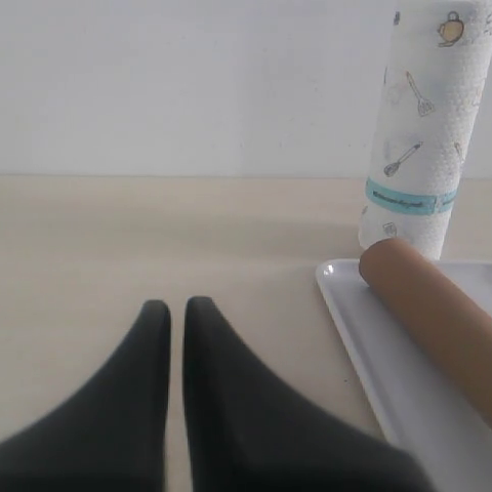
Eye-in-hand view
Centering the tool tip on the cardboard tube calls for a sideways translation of 19.6 centimeters to the right.
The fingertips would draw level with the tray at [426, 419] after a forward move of 17.0 centimeters.
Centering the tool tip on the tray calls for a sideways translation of 16.4 centimeters to the right.
